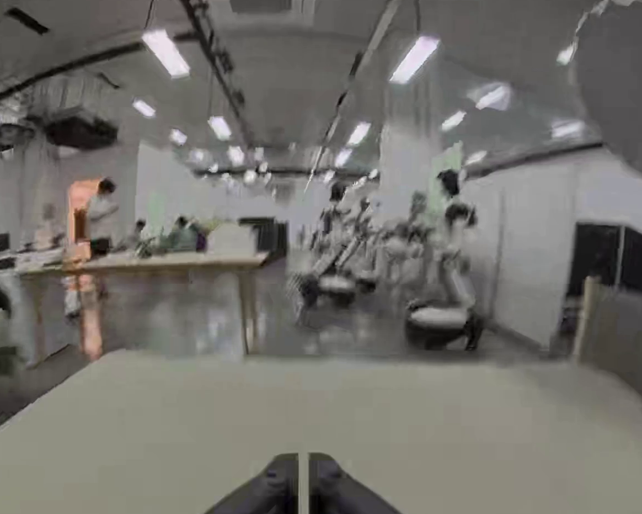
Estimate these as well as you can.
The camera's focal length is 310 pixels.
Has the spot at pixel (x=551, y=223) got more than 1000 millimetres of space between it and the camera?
yes
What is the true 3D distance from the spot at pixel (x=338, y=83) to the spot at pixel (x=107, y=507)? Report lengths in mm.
8203 millimetres
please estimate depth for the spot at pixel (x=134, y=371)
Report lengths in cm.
89 centimetres
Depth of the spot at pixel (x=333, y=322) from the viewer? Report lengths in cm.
369 centimetres
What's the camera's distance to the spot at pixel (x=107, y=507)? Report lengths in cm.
32 centimetres
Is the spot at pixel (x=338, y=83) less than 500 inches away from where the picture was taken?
yes
